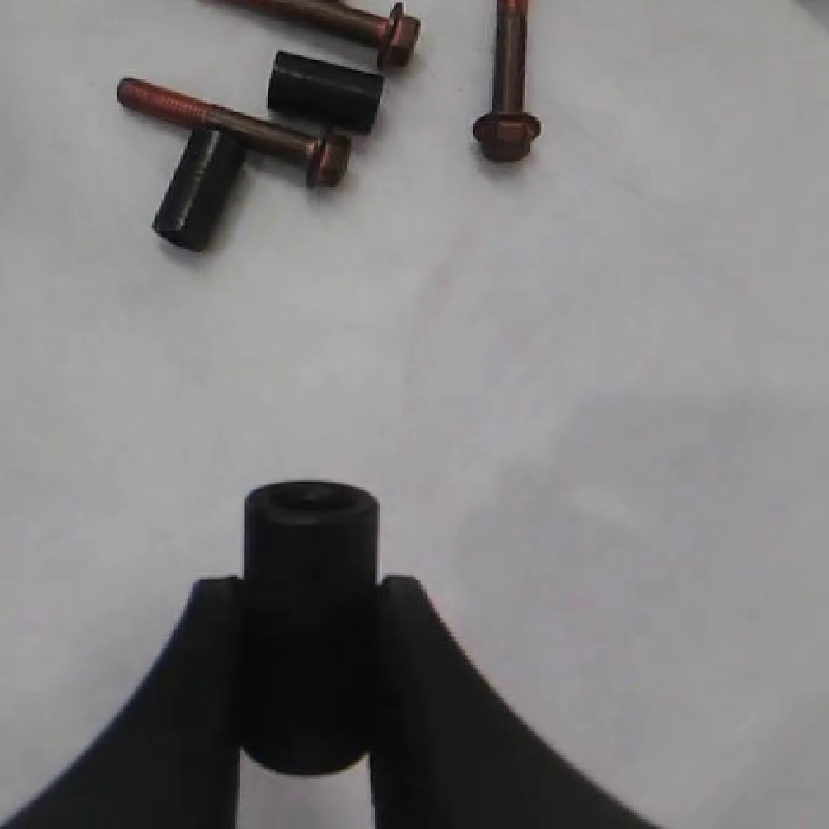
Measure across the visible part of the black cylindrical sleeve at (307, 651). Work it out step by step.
Actual size ≈ 3.7 cm
Edge pixels: (305, 774), (312, 481)
Apparent size = √((312 - 305)² + (774 - 481)²) = 293 px
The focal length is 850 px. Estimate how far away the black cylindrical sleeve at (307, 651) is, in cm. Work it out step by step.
Distance from the camera = focal length · actual size / apparent size = 850 · 3.7 / 293 = 10.7 cm
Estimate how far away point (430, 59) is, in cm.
27.2
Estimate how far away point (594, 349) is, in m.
0.26
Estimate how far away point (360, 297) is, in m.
0.26
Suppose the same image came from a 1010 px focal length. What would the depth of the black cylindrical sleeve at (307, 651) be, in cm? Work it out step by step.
Distance from the camera = focal length · actual size / apparent size = 1010 · 3.7 / 293 = 12.8 cm
